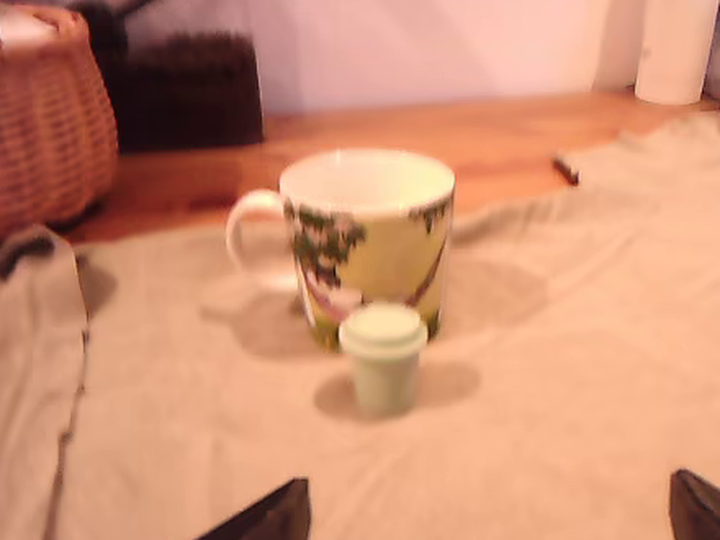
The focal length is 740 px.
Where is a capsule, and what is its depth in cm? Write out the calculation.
Location: (383, 357)
Endpoints: (383, 303), (383, 414)
Span in the image = 414 − 303 = 111 px
Real span ≈ 4.8 cm
Depth = focal length × real span / span in the image = 740 × 4.8 / 111 = 32.0 cm
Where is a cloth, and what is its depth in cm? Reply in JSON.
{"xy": [714, 377], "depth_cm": 34.9}
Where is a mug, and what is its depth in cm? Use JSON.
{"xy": [367, 238], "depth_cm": 32.0}
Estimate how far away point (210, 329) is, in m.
0.374
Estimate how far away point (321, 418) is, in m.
0.315
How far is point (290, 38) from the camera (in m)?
0.695
